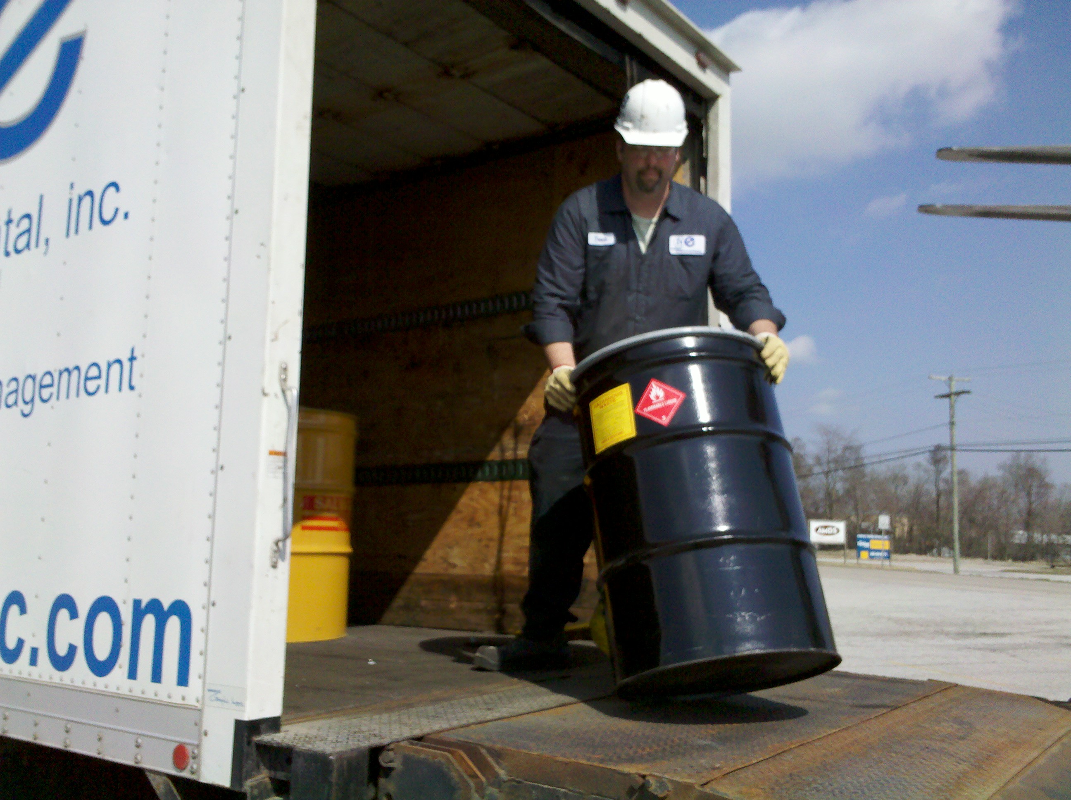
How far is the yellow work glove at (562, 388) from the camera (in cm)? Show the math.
Opposite edges: (562, 365), (562, 411)
Actual size ≈ 14.1 cm
Size in the image = 411 − 365 = 46 px
Focal length ≈ 930 px
Distance from the camera = focal length × actual size ÷ size in the image = 930 × 14.1 ÷ 46 = 285.1 cm
